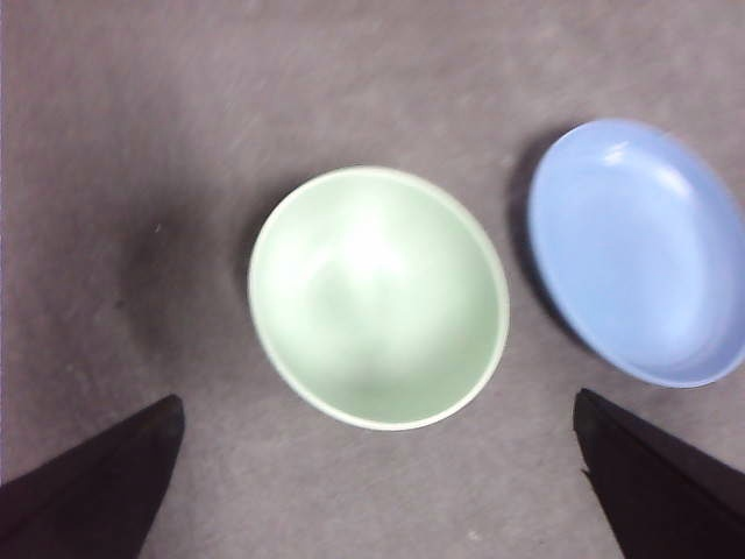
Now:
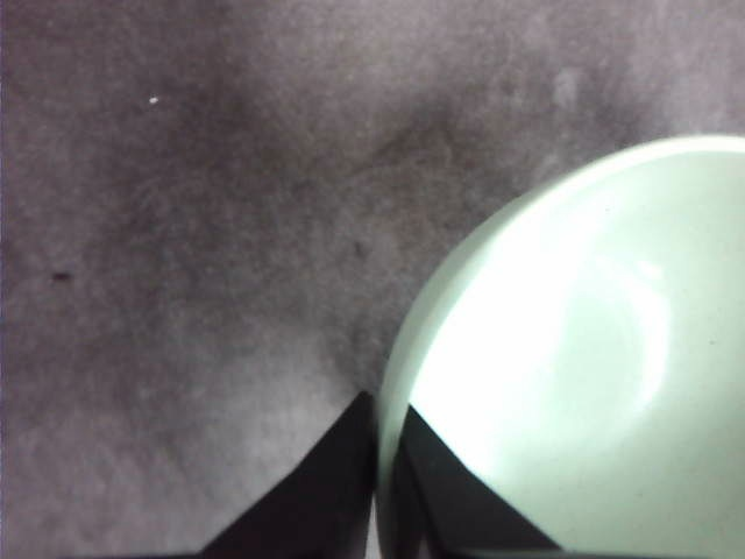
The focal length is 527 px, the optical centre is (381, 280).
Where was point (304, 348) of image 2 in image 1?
[239, 333]
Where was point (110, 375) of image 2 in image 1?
[141, 350]
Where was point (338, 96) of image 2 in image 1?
[244, 215]
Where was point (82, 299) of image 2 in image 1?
[128, 314]
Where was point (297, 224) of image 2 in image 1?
[229, 272]
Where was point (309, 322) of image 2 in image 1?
[240, 319]
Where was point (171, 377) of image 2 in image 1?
[172, 350]
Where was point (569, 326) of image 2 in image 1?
[381, 305]
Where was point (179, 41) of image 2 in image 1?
[169, 201]
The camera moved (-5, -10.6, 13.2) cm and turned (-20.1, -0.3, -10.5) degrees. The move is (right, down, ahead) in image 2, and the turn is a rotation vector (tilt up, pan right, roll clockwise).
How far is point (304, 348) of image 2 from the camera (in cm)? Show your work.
In image 1: (239, 333)
Lens distortion: small
Without the rotation = (239, 333) rotated by (20.1, 0.3, 10.5) degrees = (247, 118)
Disparity in y = 118 - 348 = -230 px
Pixels from centre = 118 - 280 = -162 px
Depth = (focal length * move down - pixels from centre * move ahead) / disparity = (527 * (-10.6) - (-162) * 13.2) / (-230) = (-5586.2 - (-2138.4)) / (-230) = -3447.8 / (-230) = 15.0 cm
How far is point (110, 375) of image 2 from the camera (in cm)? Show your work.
In image 1: (141, 350)
Lens distortion: small
Without the rotation = (141, 350) rotated by (20.1, 0.3, 10.5) degrees = (145, 117)
Disparity in y = 117 - 375 = -258 px
Pixels from centre = 117 - 280 = -163 px
Depth = (focal length * move down - pixels from centre * move ahead) / disparity = (527 * (-10.6) - (-163) * 13.2) / (-258) = (-5586.2 - (-2151.6)) / (-258) = -3434.6 / (-258) = 13.3 cm
